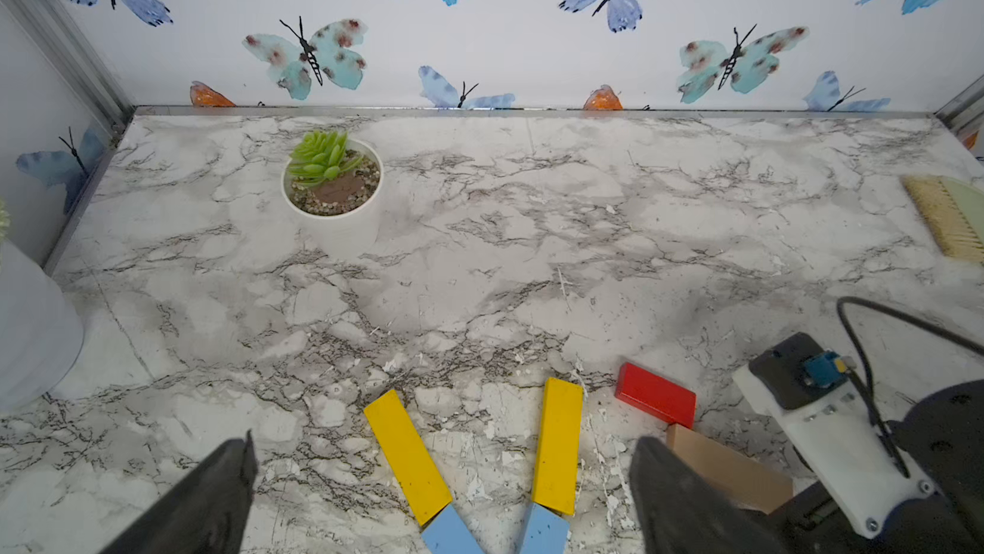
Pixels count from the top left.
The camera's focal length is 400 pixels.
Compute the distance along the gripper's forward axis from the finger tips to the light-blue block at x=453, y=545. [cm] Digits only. 9.7
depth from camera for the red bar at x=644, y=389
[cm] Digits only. 34.6
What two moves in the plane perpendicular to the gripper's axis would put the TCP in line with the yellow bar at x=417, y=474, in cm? 1.2 left and 21.2 down
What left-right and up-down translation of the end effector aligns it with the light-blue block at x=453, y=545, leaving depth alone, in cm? 1.4 right and 23.3 down
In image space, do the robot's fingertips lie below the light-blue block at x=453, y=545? no
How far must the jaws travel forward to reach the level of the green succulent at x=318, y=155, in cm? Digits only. 26.7
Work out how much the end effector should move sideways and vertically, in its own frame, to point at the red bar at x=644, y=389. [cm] 18.3 right and 18.6 down
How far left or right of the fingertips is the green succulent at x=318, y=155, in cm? 9.8 left
